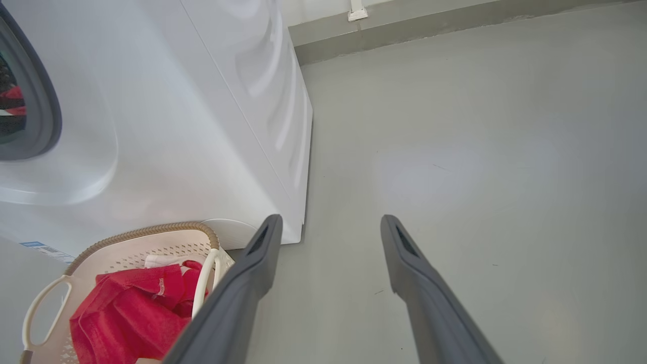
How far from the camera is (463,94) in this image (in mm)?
617

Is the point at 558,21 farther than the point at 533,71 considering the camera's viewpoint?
Yes

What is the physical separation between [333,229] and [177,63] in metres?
0.357

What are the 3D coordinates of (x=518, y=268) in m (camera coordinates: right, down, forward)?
(0.285, 0.126, 0.353)

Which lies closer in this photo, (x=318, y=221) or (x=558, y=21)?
(x=318, y=221)

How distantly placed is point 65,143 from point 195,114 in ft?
0.665

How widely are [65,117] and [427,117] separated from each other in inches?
25.11

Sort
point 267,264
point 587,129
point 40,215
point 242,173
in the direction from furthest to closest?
point 587,129 → point 40,215 → point 242,173 → point 267,264

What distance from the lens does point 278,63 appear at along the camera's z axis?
452 millimetres

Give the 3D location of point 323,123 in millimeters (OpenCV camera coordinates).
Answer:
(5, -161, 690)

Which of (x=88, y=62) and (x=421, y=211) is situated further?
(x=421, y=211)

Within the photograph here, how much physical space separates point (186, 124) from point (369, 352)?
0.359 meters

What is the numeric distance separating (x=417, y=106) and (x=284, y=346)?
591mm

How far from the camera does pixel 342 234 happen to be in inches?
18.04

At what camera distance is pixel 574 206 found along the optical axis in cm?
38.4

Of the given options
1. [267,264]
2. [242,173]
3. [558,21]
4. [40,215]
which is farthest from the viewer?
[558,21]

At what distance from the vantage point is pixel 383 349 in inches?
13.05

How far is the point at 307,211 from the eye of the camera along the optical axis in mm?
511

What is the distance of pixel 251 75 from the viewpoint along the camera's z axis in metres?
0.332

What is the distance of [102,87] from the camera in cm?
21.4

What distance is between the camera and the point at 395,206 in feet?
1.537

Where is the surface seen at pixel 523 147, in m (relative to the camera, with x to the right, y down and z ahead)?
(0.394, -0.067, 0.477)

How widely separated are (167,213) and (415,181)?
17.14 inches
